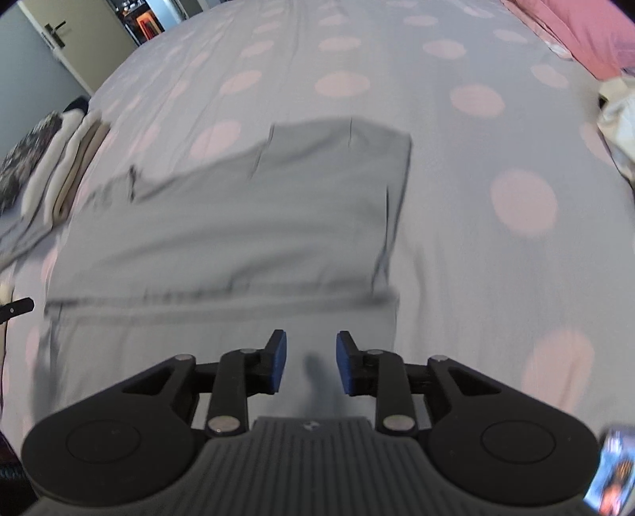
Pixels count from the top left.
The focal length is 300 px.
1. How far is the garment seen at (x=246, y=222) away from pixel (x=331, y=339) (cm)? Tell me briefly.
13.1 centimetres
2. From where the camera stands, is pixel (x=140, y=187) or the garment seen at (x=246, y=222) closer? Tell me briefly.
Pretty sure it's the garment seen at (x=246, y=222).
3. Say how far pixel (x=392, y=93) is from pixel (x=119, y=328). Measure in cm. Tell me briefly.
Just about 42.2 centimetres.
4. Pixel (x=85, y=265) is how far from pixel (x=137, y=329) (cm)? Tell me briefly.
About 14.0 centimetres, straight-line.
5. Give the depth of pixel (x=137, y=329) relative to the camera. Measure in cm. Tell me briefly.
I'd estimate 26.3 centimetres.
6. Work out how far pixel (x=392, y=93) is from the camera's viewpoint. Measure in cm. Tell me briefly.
It's about 31.7 centimetres away.
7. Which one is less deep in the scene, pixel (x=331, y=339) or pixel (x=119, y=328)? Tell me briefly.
Pretty sure it's pixel (x=331, y=339).
